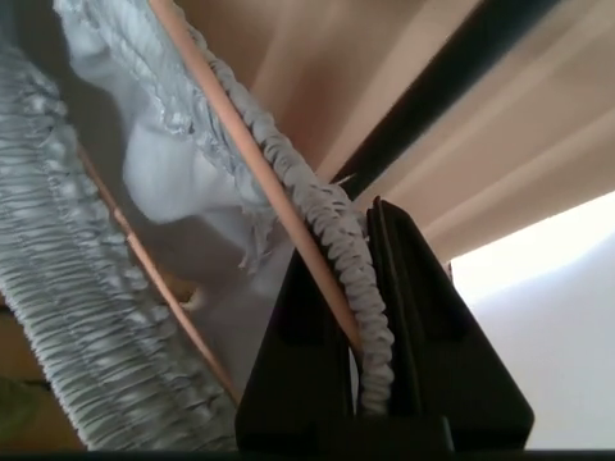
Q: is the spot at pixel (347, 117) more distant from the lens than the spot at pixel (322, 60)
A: yes
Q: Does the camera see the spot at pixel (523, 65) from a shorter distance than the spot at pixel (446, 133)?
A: yes
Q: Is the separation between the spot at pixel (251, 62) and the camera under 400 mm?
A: no
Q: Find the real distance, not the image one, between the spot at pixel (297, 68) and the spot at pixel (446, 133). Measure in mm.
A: Between the spot at pixel (297, 68) and the spot at pixel (446, 133), the distance is 314 mm.
